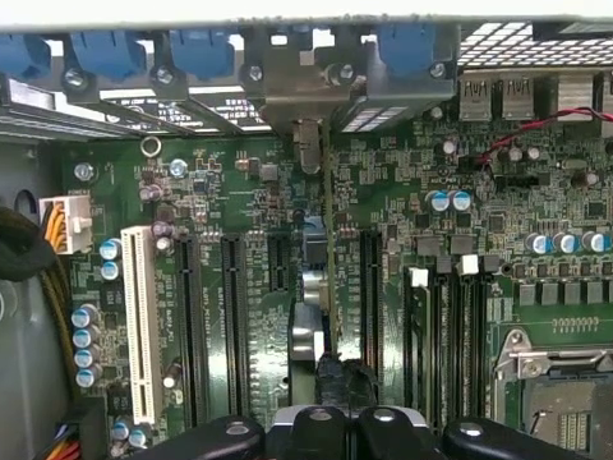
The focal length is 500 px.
- Does the spot at (447, 12) or the spot at (345, 265) sit farther from the camera?
- the spot at (345, 265)
- Need the farther of the spot at (464, 7) and the spot at (335, 182) from the camera.
- the spot at (335, 182)
- what depth is the spot at (348, 81) at
- approx. 112 mm
- Does the gap between the lens and the spot at (120, 260) exceed 90 mm? (Y/N)
- Y
- Work out how far the spot at (410, 114) is from the camera's viewpoint.
- approx. 147 mm
